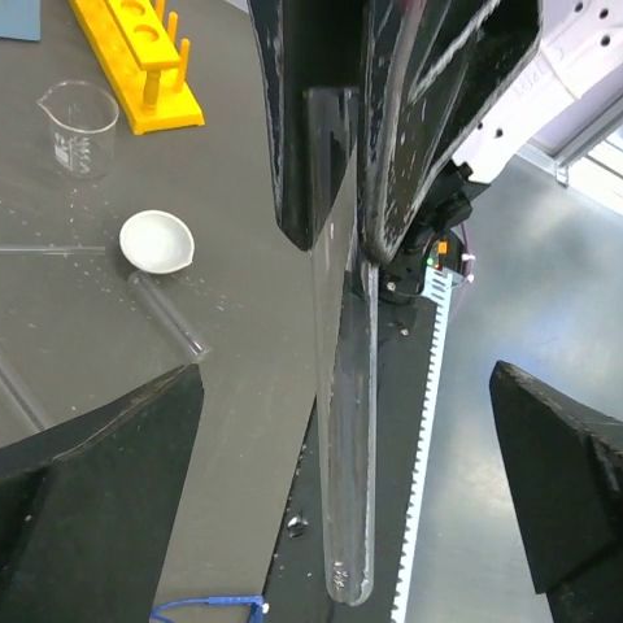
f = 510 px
After mirroring the image top-to-bottom, is the white dish at x=156, y=240 on the left or right side? left
Suppose I mirror this picture across its vertical axis. Would the yellow rack at x=144, y=68 then appear on the left or right? right
Pulling the white dish at x=156, y=240 to centre it in the picture: is the leading edge its right or left side? right
After a top-bottom mirror of this image, would the part of the yellow rack at x=144, y=68 sit in the right or left half? left
